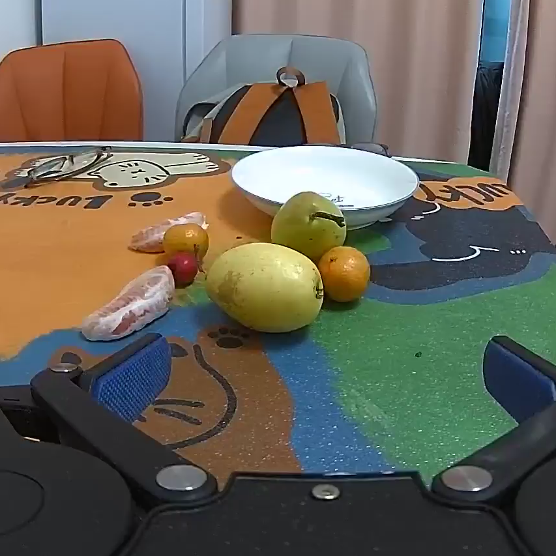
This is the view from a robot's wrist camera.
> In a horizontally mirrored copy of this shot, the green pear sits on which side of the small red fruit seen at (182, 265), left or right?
left
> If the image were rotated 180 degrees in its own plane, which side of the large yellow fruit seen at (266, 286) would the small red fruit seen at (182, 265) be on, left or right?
right
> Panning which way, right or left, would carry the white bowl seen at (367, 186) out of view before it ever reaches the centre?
left
